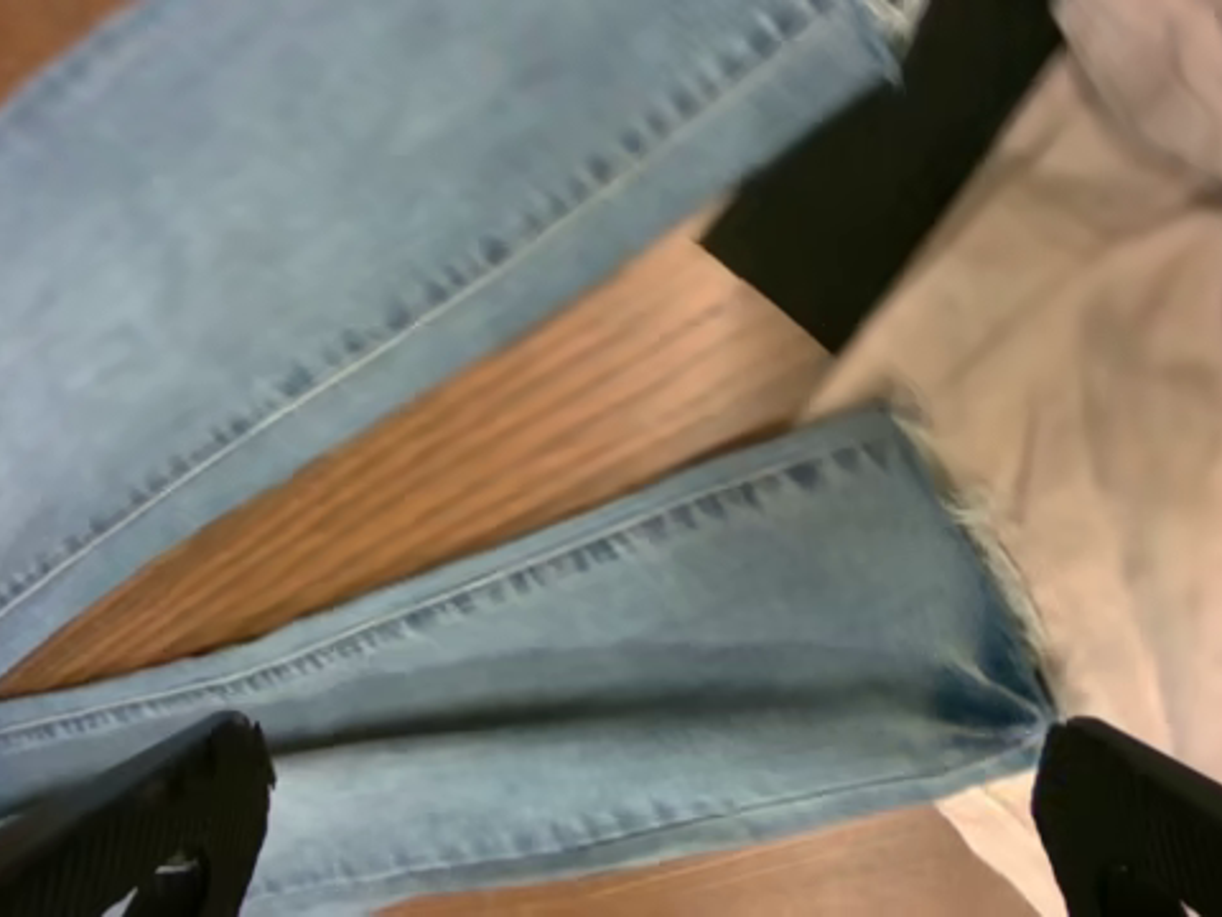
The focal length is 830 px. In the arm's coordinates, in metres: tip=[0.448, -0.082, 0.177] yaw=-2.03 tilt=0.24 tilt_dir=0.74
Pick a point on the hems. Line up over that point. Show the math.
Hems: at (981, 599)
Where the gripper would land: (786, 375)
Offset right in the picture ≈ 0.066 m
Offset up in the picture ≈ -0.066 m
Picture right, in the arm's axes = (cos(yaw), sin(yaw)) = (cos(-2.03), sin(-2.03)) = (-0.443, -0.896)
Picture up, in the arm's axes = (-sin(yaw), cos(yaw)) = (0.896, -0.443)
Move = offset right · picture right + offset up · picture up = 0.066 · (-0.443, -0.896) + (-0.066) · (0.896, -0.443) = (-0.088, -0.030) m
New position = tip + move = (0.448, -0.082) + (-0.088, -0.030) = (0.360, -0.112) m
Distance to move = √((-0.088)² + (-0.030)²) = 0.093 m
Already lined up (within 0.02 m)? 0.093 ≥ 0.02, so no
